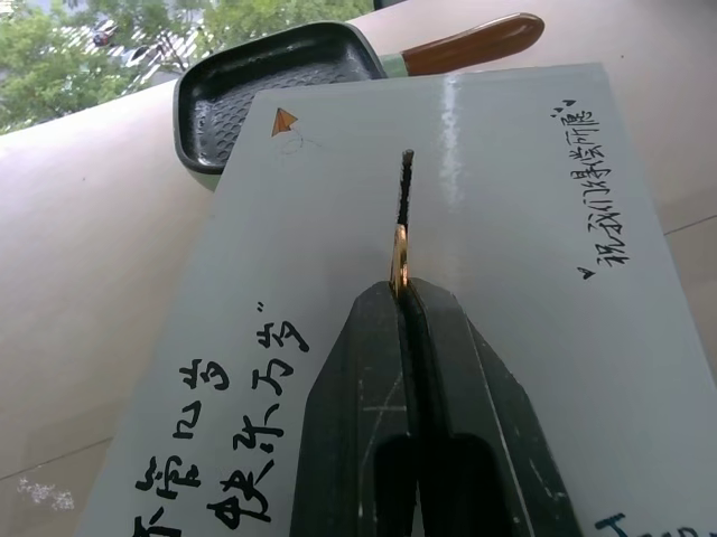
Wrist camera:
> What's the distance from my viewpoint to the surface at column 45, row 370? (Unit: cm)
27.7
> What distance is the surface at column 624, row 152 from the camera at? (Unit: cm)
13.0
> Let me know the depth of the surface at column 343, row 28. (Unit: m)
0.342
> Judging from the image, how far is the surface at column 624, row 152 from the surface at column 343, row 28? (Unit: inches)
10.9
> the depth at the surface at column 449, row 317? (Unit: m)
0.076
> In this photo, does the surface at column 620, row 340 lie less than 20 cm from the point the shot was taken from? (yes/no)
Yes
